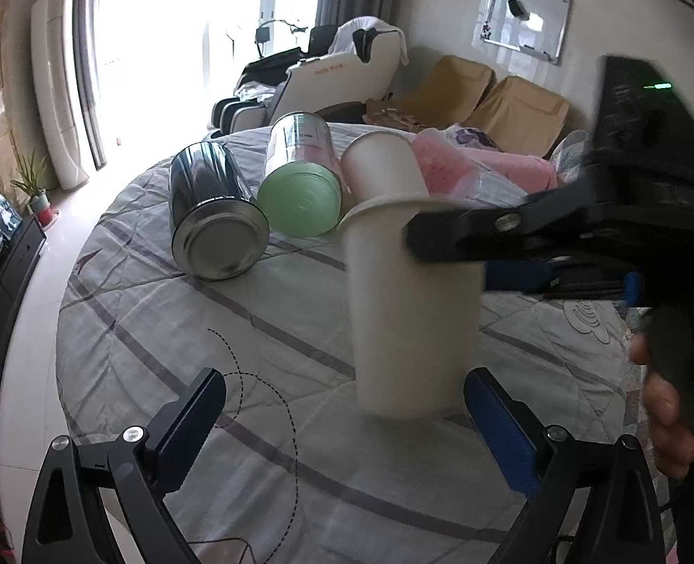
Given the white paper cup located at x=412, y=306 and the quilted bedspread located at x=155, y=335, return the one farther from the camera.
quilted bedspread
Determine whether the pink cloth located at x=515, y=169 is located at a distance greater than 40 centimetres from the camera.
Yes
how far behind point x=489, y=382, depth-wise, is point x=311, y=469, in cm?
2.0
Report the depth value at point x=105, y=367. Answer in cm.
12.9
